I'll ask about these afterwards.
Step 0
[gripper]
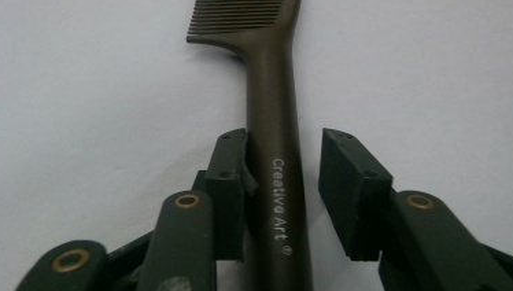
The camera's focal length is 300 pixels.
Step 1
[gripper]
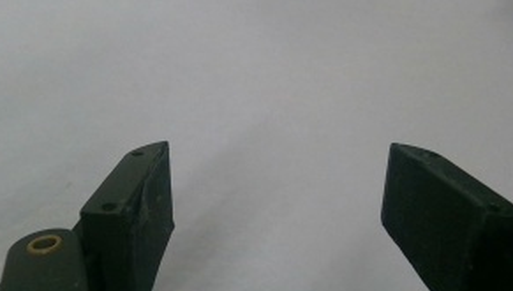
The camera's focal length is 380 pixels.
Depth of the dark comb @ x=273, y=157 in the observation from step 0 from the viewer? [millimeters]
The dark comb @ x=273, y=157 in the observation from step 0 sits about 87 millimeters away.

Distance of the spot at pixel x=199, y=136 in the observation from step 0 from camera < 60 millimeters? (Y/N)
N

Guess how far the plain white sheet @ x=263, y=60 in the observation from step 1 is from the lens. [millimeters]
About 193 millimeters from the camera.

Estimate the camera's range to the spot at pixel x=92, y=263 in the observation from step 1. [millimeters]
About 68 millimeters from the camera.

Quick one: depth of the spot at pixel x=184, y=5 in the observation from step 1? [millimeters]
Estimated at 195 millimeters.

